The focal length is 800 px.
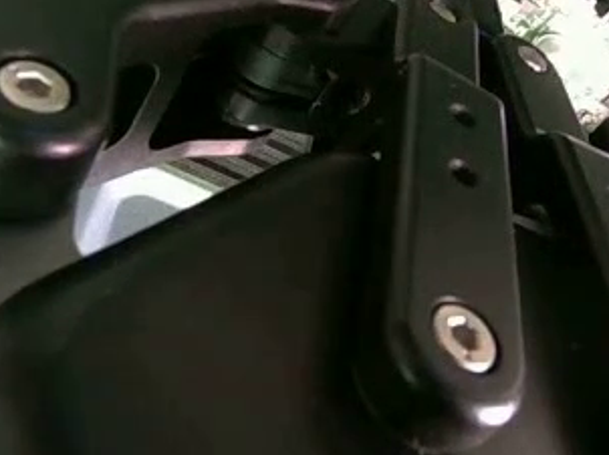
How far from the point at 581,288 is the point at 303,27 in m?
0.053

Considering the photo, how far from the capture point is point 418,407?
0.220 feet

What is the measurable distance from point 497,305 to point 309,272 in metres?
0.018

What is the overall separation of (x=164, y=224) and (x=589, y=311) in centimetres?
4.8

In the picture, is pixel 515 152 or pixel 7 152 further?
pixel 515 152

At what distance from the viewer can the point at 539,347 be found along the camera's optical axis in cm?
8.6

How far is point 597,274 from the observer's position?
8.9cm

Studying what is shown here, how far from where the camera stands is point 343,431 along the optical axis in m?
0.068

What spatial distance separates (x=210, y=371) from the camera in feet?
0.219

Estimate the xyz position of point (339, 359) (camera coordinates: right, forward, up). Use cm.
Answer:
(0.3, 7.3, -1.2)

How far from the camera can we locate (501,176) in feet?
0.302

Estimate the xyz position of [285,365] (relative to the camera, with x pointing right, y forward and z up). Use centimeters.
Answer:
(-0.1, 7.0, -1.2)

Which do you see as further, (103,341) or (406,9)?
(406,9)

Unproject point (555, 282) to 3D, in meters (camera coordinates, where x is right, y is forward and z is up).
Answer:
(0.030, 0.095, -0.007)

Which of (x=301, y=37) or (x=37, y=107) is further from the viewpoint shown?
(x=301, y=37)

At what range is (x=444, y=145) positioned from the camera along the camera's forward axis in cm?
9.1

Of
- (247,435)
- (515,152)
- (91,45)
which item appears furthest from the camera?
(515,152)

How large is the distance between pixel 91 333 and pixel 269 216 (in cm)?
2.4

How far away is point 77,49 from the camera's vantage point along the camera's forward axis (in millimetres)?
83

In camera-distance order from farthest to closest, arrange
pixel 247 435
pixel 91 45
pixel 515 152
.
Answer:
pixel 515 152
pixel 91 45
pixel 247 435

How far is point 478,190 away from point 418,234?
0.014 m

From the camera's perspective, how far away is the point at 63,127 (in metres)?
0.076
